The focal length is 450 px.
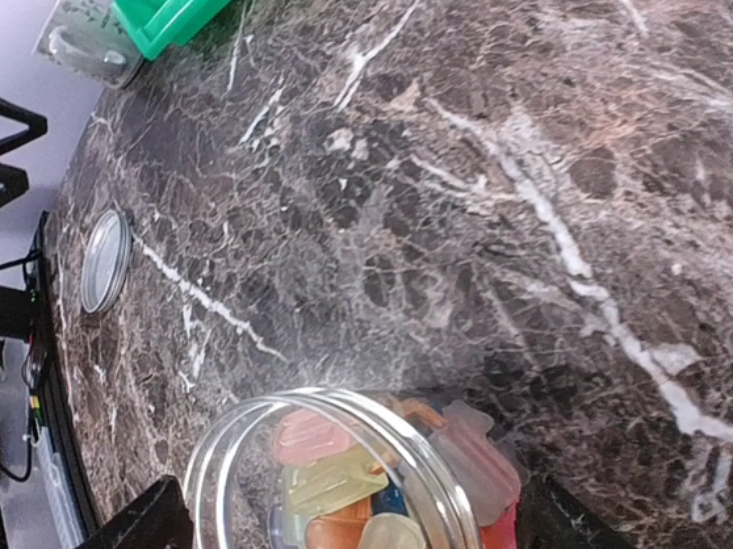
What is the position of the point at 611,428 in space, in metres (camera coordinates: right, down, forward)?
(0.068, 0.042, 0.107)

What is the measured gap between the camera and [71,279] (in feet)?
1.322

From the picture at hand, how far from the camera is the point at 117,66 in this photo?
391 mm

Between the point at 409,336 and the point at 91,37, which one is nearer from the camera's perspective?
the point at 409,336

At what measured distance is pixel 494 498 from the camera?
103 mm

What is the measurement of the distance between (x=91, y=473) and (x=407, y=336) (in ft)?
1.024

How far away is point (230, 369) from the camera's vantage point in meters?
0.207

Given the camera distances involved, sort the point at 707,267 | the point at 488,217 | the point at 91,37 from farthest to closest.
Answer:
1. the point at 91,37
2. the point at 488,217
3. the point at 707,267

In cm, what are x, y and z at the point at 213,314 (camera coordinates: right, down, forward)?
(-7.9, 2.1, 22.4)

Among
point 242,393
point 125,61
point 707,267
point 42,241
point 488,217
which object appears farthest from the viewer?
point 42,241

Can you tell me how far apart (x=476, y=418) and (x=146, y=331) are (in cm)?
22.9

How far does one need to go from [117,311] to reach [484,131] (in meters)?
0.288

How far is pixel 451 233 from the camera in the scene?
151mm

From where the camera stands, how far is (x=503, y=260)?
5.42 inches

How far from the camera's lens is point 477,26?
16.1 centimetres

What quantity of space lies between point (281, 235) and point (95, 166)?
36.2 centimetres

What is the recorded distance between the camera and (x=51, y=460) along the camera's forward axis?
358 millimetres

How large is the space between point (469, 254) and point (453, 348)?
1.23 inches

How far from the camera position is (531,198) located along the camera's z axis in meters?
0.136

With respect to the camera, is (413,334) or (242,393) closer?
(413,334)

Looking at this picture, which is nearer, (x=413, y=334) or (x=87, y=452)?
(x=413, y=334)

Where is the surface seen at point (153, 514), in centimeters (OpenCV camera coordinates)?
(-4.3, 4.9, 7.5)

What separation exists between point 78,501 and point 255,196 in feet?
1.079
